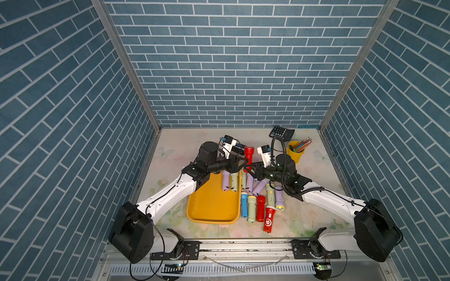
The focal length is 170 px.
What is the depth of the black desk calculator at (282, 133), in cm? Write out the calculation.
Real size ≈ 14.3 cm
Opposite edges: (272, 129), (292, 137)
Size in the image = √((292 − 272)² + (137 − 129)²) = 22 px
Depth = focal length × real size ÷ size in the image = 170 × 14.3 ÷ 22 = 110.5 cm
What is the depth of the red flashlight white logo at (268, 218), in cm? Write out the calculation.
Real size ≈ 12.3 cm
Opposite edges: (266, 232), (271, 205)
Size in the image = √((271 − 266)² + (232 − 205)²) = 27 px
Depth = focal length × real size ÷ size in the image = 170 × 12.3 ÷ 27 = 77.4 cm
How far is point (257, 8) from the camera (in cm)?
74.0
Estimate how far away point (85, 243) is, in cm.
65.6
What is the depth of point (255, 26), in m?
0.80
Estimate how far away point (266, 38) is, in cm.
83.0
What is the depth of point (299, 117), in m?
1.23
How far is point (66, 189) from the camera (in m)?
0.58
